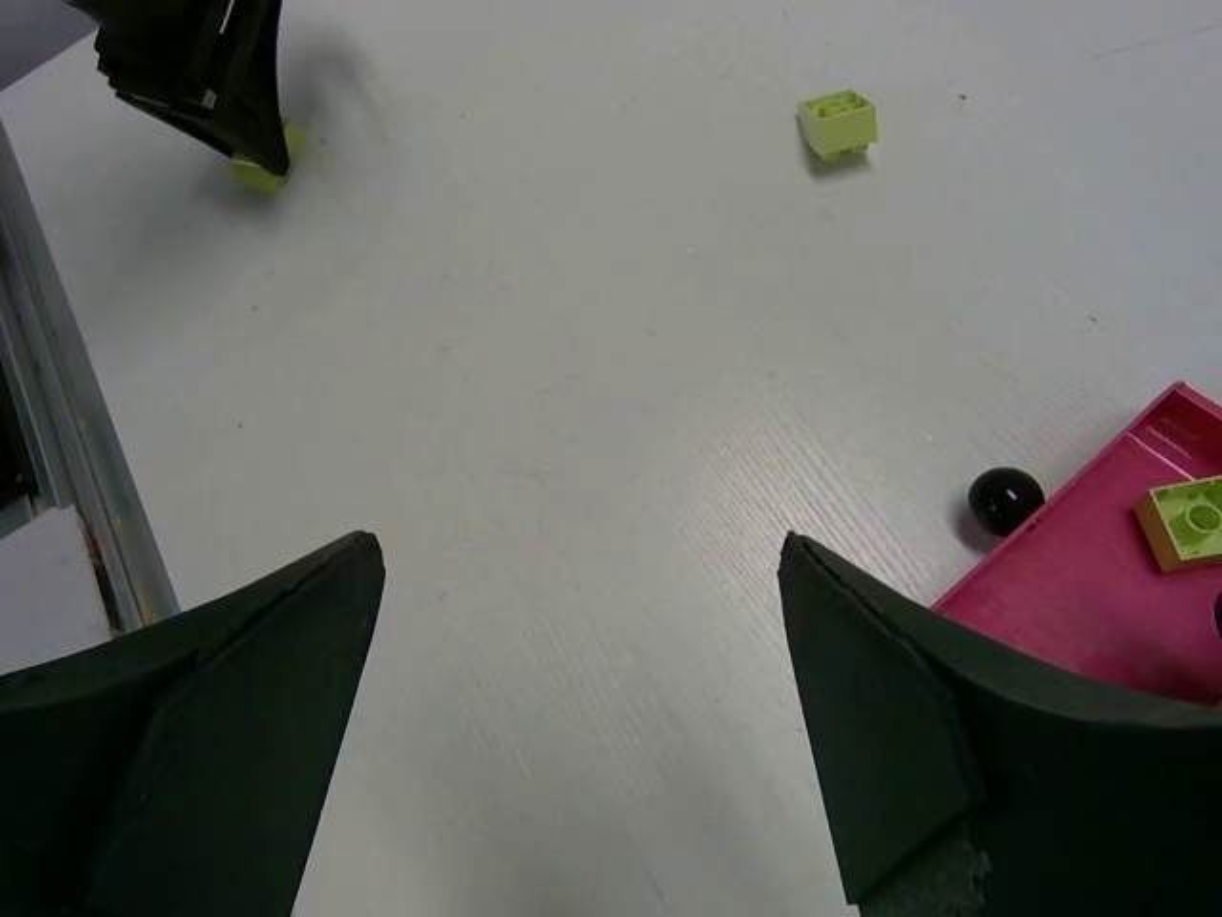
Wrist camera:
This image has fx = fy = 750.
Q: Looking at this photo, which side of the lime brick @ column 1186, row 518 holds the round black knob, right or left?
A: left
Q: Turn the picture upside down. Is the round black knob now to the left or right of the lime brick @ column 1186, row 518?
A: right
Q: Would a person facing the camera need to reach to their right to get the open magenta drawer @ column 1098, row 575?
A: no
